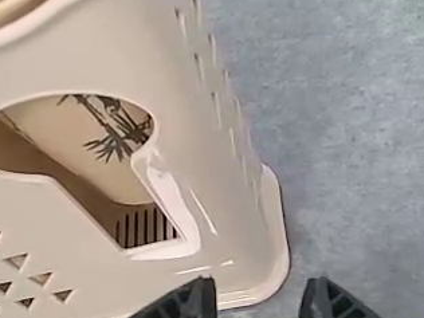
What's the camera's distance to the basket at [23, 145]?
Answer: 0.180 metres
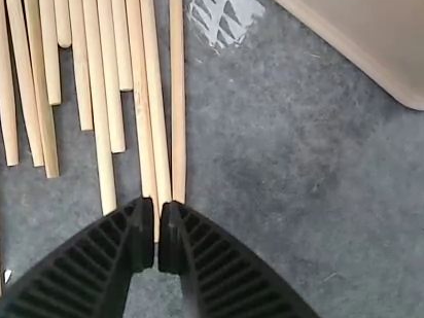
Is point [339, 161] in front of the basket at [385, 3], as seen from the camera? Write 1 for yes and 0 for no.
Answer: 0
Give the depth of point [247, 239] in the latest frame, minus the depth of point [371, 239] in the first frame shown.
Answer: -0.062 metres
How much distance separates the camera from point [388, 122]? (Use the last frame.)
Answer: 0.203 metres
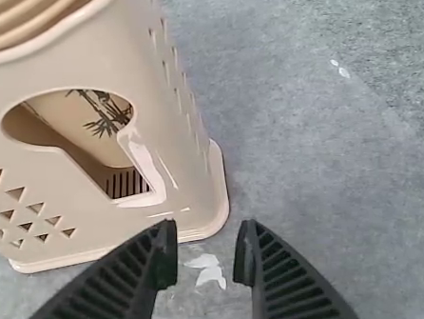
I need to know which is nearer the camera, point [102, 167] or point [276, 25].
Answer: Point [102, 167]
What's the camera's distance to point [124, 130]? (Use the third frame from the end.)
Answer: 0.172 metres
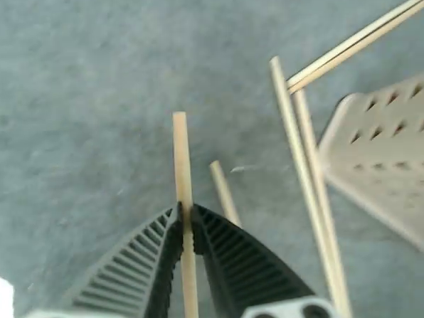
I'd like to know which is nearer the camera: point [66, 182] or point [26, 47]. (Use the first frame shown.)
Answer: Point [26, 47]
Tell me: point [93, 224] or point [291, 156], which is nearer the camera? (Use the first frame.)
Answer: Point [93, 224]
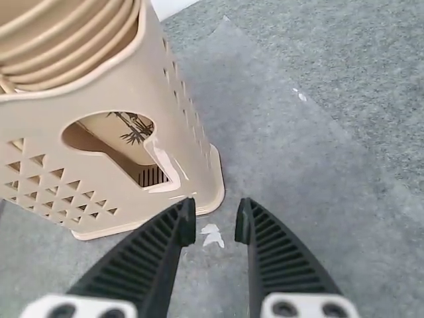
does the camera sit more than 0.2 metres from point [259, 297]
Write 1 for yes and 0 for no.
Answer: 0
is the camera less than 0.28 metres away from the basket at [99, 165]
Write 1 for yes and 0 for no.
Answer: 1
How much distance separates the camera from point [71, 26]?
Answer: 0.111 metres
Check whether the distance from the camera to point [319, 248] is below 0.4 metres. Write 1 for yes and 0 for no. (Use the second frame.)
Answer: 1
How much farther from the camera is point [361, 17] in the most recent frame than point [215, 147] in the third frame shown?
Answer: 0.059 metres
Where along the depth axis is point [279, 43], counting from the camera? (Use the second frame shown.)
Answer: 0.198 metres
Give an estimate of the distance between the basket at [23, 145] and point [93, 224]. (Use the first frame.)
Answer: 0.033 metres
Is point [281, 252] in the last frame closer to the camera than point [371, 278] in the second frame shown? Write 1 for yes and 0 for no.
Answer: 1
